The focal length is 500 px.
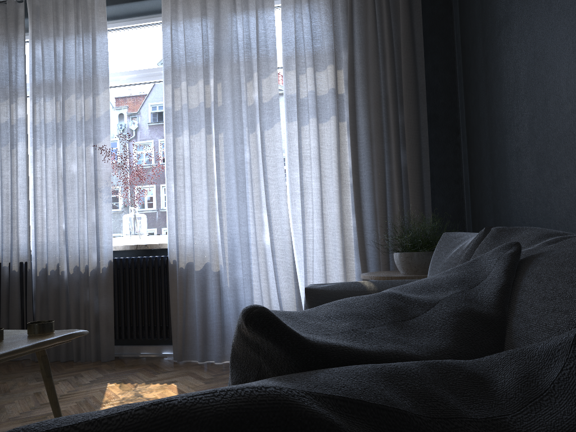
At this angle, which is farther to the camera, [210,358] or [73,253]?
[73,253]

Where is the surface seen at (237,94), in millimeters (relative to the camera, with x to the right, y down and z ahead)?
(-347, -894, 3437)

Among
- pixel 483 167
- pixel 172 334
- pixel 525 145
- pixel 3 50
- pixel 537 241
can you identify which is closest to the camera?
pixel 537 241

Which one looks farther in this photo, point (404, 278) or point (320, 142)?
point (320, 142)

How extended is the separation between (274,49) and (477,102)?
145 cm

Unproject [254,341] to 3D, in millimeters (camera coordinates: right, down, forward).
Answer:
(-33, 115, 489)

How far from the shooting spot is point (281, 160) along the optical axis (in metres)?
3.40

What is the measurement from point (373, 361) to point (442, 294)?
0.78 ft

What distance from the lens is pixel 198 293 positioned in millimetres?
3441

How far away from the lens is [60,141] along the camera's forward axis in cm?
371

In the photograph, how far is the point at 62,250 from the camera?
3.67m

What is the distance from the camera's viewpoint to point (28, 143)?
4252 mm

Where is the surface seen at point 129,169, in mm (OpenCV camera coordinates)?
(-1188, -407, 3730)

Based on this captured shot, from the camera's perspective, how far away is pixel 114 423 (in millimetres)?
294

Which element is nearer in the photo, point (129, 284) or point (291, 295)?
point (291, 295)

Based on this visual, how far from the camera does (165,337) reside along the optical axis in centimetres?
355

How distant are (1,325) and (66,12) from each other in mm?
2415

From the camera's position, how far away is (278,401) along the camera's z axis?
1.05ft

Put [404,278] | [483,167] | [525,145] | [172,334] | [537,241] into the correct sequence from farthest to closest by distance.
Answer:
[172,334] > [483,167] > [404,278] > [525,145] > [537,241]

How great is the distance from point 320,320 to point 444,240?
4.54ft

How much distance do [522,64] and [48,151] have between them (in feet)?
10.7

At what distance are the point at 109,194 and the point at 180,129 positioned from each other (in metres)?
0.73

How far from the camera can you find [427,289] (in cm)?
70
